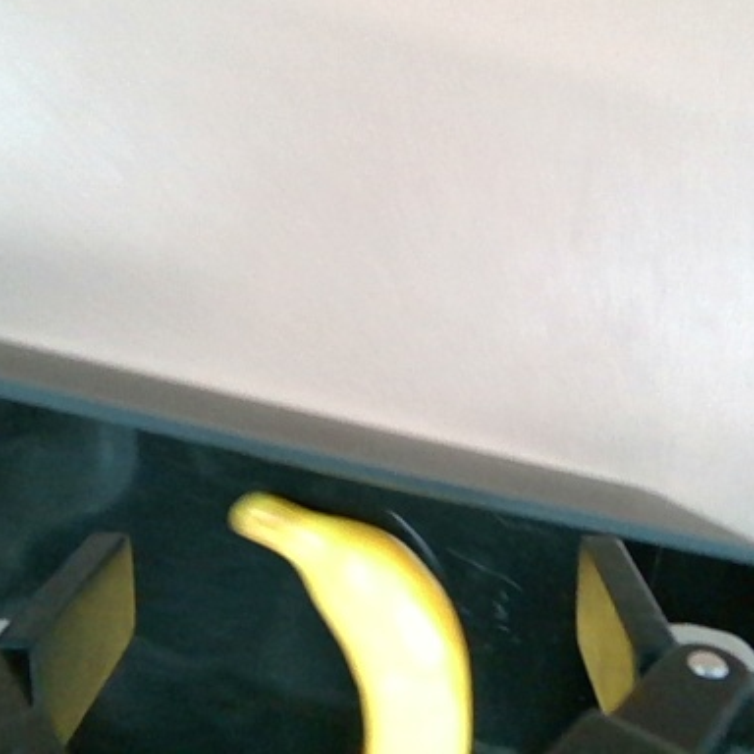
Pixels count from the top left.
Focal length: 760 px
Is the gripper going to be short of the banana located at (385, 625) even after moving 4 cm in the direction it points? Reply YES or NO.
YES.

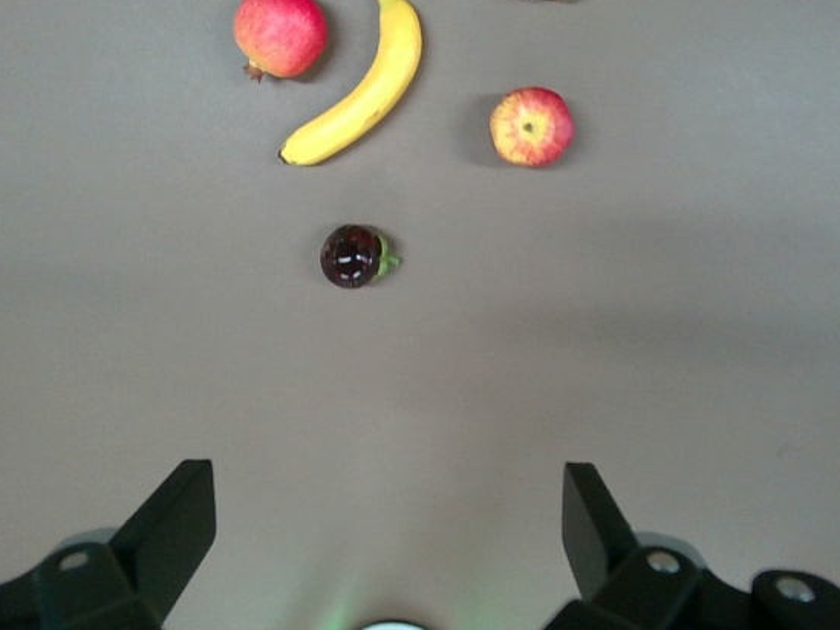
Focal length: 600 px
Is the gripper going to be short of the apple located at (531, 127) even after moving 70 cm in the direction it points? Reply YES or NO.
NO.

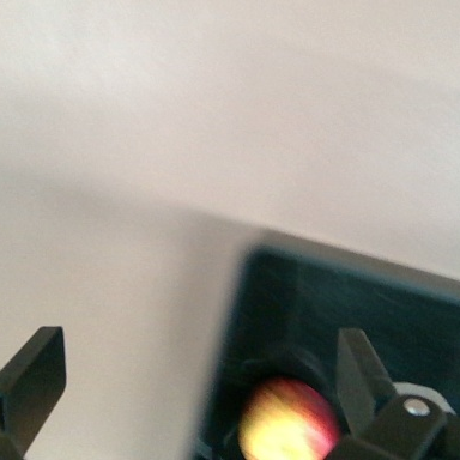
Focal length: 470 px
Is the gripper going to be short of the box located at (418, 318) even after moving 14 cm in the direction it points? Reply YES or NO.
YES.

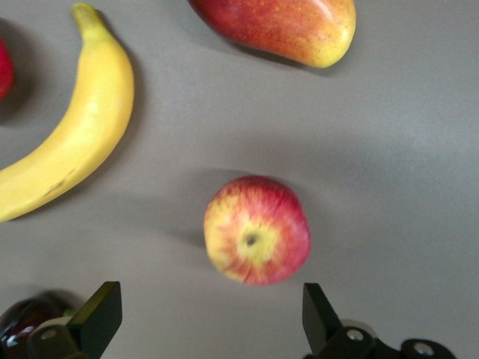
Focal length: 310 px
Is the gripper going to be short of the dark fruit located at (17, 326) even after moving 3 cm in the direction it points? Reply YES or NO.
YES.

